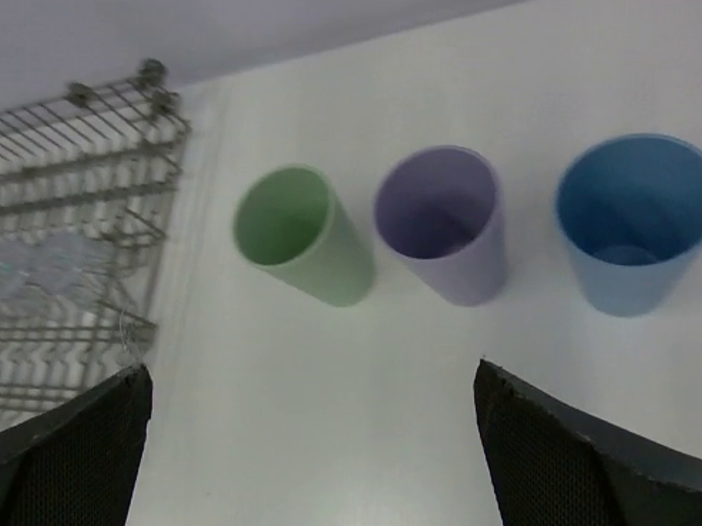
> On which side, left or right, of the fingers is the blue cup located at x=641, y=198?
Right
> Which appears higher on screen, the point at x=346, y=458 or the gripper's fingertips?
The gripper's fingertips
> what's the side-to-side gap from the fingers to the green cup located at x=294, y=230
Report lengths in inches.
Left 0.7 in
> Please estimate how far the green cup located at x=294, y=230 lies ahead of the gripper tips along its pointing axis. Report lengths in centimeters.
~28.0 cm
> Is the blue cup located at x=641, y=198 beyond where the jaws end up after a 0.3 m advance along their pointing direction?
No
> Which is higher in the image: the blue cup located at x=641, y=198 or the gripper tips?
The blue cup located at x=641, y=198
